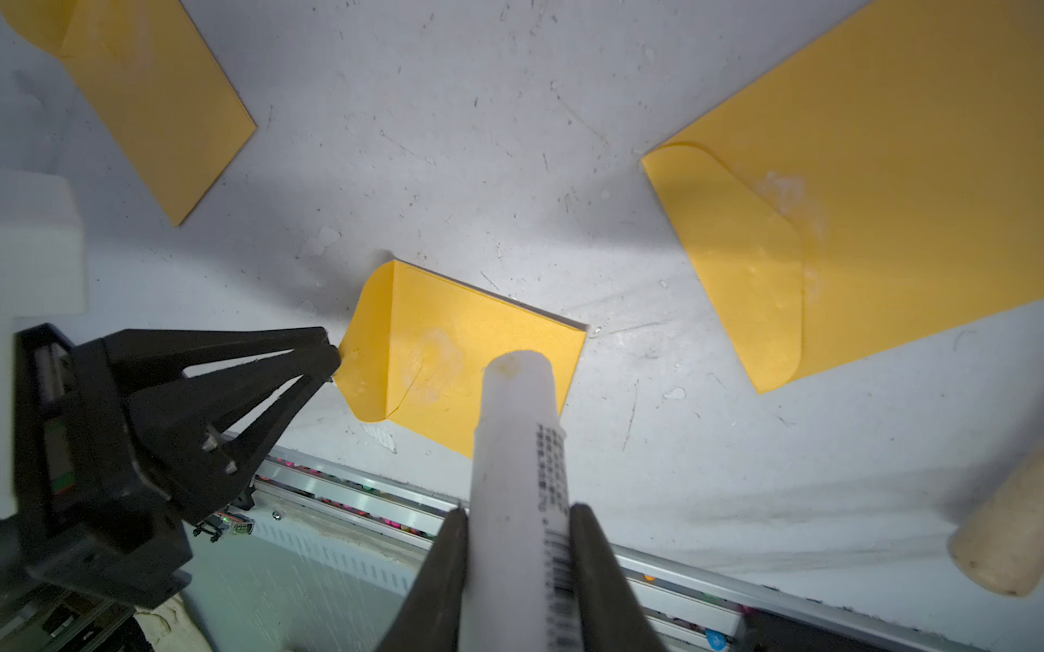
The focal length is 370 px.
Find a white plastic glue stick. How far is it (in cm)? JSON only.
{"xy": [520, 612], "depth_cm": 6.2}
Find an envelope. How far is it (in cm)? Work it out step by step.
Pixel: (850, 193)
Endpoints: (826, 34), (928, 334)
Span in the image = sqrt((928 - 826)^2 + (334 - 34)^2) = 317 px
True span ≈ 10.9 cm
Depth = focal length * true span / span in the image = 370 * 10.9 / 317 = 12.7 cm
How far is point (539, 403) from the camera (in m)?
0.10
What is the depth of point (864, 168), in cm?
12.7
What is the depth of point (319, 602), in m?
0.40
